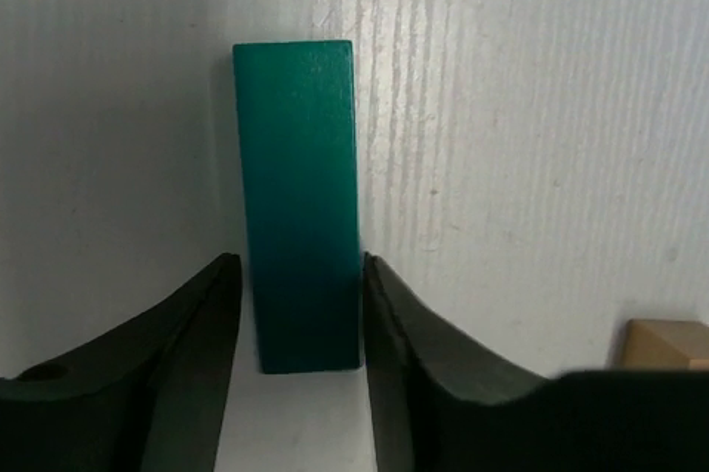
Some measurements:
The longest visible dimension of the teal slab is seven centimetres.
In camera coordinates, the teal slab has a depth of twelve centimetres.
